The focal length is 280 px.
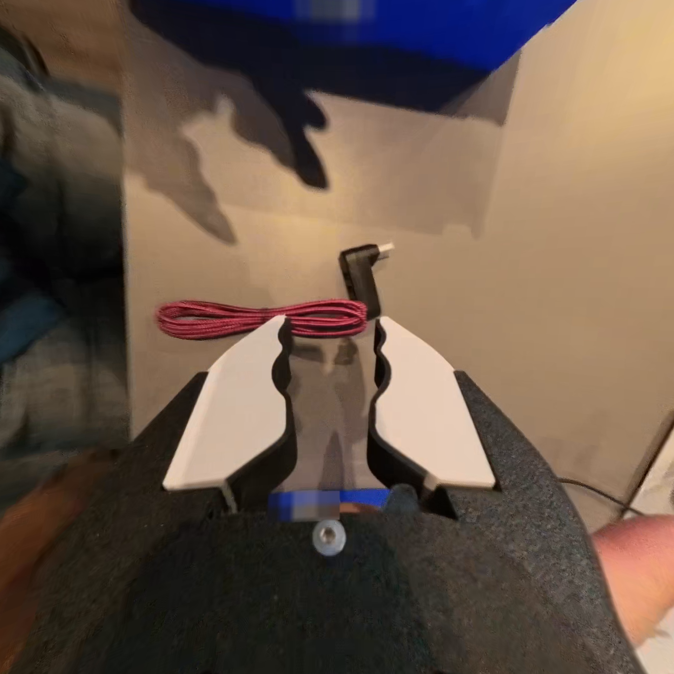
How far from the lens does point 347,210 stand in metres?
0.234

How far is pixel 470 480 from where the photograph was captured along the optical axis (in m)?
0.062

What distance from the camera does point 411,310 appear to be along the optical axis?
25.6 centimetres

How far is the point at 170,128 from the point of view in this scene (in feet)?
0.691

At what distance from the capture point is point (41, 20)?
805 millimetres

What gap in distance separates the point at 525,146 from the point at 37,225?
53.6 centimetres

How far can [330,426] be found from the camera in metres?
0.271

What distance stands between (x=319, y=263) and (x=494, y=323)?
0.172 m

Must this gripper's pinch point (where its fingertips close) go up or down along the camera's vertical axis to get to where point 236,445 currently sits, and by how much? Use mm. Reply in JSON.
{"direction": "down", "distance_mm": 35}

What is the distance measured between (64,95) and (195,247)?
28.2 cm

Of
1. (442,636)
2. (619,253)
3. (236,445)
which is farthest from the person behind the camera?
(619,253)

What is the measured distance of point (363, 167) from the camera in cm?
22.9

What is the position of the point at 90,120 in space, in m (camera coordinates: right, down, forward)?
(-0.278, -0.244, 0.319)

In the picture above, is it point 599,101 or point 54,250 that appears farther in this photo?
point 54,250

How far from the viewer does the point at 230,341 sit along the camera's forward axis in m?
0.245

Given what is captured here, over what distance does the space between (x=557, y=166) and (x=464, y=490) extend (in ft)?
0.994

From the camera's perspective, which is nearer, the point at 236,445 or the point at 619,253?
the point at 236,445

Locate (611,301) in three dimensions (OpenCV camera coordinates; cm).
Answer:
(26.5, -3.4, 27.3)

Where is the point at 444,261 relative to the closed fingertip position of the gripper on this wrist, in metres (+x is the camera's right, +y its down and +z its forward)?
(0.097, -0.059, 0.106)

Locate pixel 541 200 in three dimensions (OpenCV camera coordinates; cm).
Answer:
(17.9, -11.9, 24.8)

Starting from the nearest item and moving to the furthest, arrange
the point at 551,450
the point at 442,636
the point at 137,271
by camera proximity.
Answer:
1. the point at 442,636
2. the point at 137,271
3. the point at 551,450

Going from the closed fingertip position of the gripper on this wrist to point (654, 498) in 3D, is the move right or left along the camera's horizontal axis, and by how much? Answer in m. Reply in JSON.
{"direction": "right", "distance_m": 0.365}

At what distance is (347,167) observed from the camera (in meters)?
0.228

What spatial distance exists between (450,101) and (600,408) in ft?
1.079

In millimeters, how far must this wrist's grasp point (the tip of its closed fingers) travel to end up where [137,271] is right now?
184

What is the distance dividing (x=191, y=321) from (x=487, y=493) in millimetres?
226
